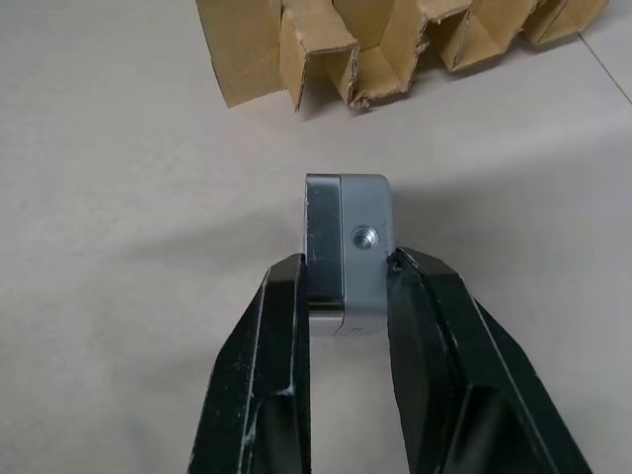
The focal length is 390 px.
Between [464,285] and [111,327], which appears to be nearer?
[464,285]

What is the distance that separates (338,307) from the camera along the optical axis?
95 mm

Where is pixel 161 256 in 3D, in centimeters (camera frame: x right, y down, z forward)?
(-5.3, 0.7, 13.9)

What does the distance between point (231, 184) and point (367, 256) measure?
7.4cm

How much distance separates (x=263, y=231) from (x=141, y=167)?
56 millimetres

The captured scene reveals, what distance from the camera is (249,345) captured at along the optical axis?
66 millimetres

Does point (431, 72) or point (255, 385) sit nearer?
point (255, 385)

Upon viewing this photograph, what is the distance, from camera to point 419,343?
0.216ft

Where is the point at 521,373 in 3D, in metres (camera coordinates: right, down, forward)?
(0.033, 0.022, 0.061)

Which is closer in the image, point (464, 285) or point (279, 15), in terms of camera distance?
point (464, 285)

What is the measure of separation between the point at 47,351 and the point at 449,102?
180 mm

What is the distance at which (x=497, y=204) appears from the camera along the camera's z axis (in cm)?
14.9

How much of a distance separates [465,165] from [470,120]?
2.3 centimetres

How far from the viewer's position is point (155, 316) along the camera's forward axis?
130 millimetres

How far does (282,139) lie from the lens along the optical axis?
6.28 inches

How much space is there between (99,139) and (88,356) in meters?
0.085

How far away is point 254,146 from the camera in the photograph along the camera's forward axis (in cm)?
15.8

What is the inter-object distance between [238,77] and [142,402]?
0.122 metres

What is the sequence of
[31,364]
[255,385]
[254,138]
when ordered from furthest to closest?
[254,138], [31,364], [255,385]

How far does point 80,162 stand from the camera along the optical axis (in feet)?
0.497

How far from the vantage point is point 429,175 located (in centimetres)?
15.4

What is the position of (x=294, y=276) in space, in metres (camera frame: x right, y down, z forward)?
(-0.003, 0.008, 0.081)

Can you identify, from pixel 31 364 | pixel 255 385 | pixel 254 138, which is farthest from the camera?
pixel 254 138
